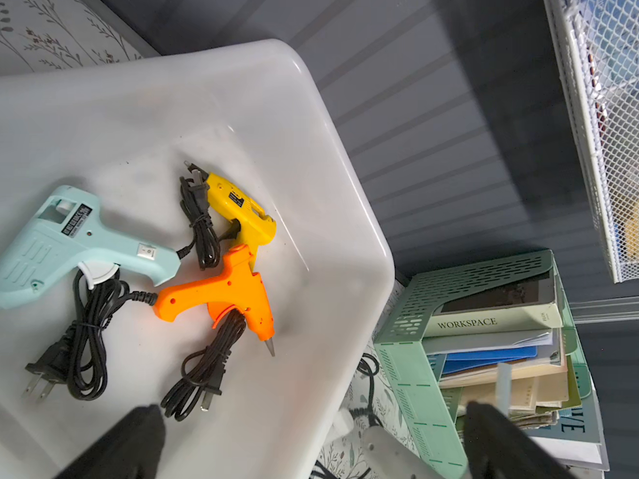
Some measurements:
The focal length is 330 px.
If this shot were printed on clear film and looked at from the back, would the pale blue glue gun at 64,241 appear on the left or right of the yellow glue gun at 229,201?
A) right
B) left
Answer: A) right
Measured horizontally, which is nearer the right border of the photo: the yellow glue gun at 229,201 or the pale blue glue gun at 64,241?
A) the yellow glue gun
B) the pale blue glue gun
Answer: A) the yellow glue gun
If this scene were split into depth-ordered layers for compositing, would the layer for the pale blue glue gun at 64,241 sit below the layer for the yellow glue gun at 229,201?
A) no
B) yes
Answer: A) no
